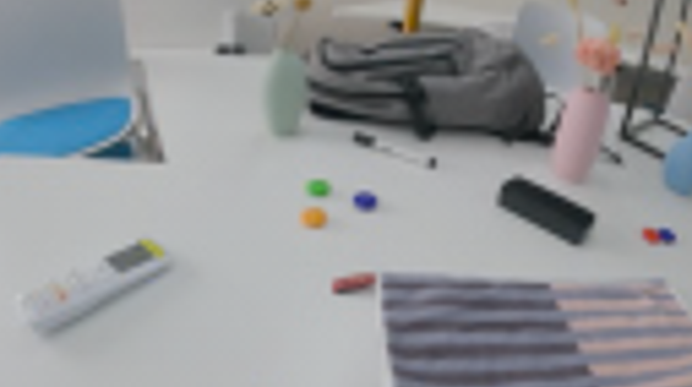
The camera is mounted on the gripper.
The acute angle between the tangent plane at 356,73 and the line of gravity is 53°.
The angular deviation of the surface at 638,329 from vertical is 87°.
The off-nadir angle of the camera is 61°.
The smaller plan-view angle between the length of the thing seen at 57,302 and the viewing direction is 38°.
